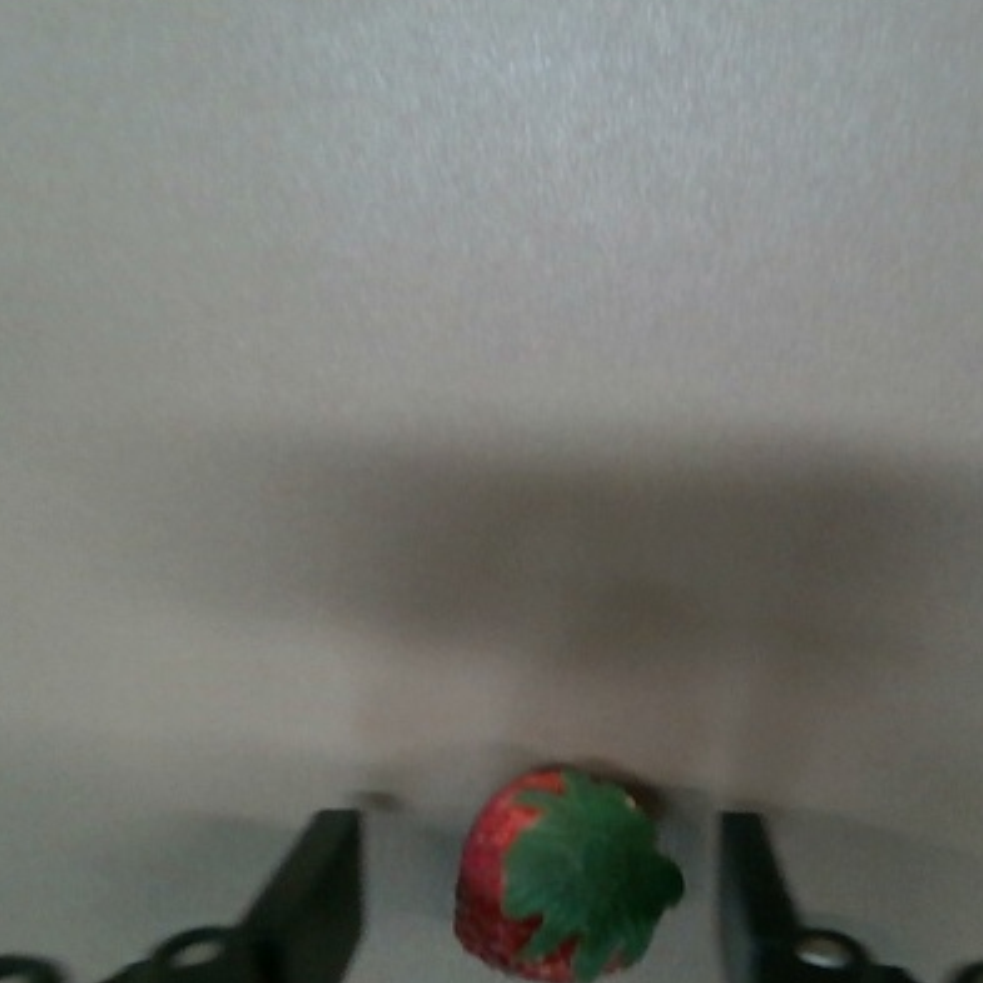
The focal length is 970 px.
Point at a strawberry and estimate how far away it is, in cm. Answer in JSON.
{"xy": [566, 881], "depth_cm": 14.0}
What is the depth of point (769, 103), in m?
0.134
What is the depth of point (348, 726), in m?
0.156
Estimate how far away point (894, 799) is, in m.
0.153
